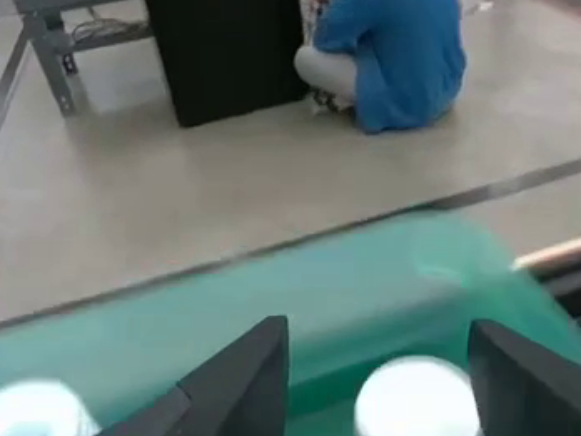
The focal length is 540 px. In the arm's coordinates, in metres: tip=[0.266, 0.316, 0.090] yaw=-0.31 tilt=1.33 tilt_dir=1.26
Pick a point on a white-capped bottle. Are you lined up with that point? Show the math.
White-capped bottle: at (414, 416)
Spot straight below the gripper: (381, 387)
Gap right in the image: about 0.007 m
Gap up in the image: about -0.007 m
Image right, in the arm's axes = (cos(yaw), sin(yaw)) = (cos(-0.31), sin(-0.31)) = (0.952, -0.305)
Image up, in the arm's axes = (-sin(yaw), cos(yaw)) = (0.305, 0.952)
Move = gap right * image right + gap up * image up = 0.007 * (0.952, -0.305) + (-0.007) * (0.305, 0.952) = (0.005, -0.009) m
Goal = tip + move = (0.266, 0.316) + (0.005, -0.009) = (0.271, 0.307) m
Length of the move = sqrt(0.005^2 + (-0.009)^2) = 0.010 m
Lined up (within 0.02 m)? 0.010 < 0.02, so yes
